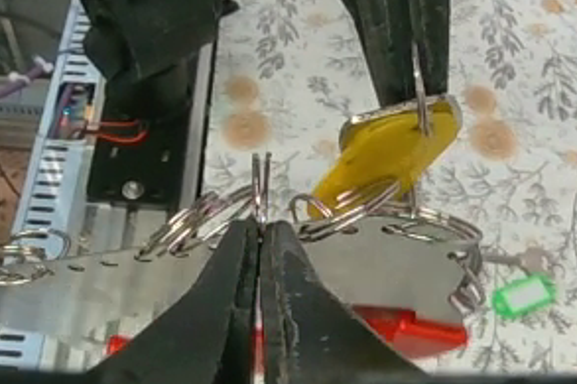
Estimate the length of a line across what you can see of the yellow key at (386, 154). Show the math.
Physical size ≈ 1.4 cm
Edge pixels: (376, 111), (393, 178)
Size in the image = sqrt((393 - 376)^2 + (178 - 111)^2) = 69 px
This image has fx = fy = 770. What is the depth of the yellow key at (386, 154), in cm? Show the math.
Distance = focal length * physical size / size in the image = 770 * 1.4 / 69 = 15.6 cm
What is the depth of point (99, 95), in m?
0.637
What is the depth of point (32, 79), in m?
0.642
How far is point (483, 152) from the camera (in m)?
0.626
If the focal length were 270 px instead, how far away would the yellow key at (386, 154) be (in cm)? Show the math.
Distance = focal length * physical size / size in the image = 270 * 1.4 / 69 = 5.5 cm
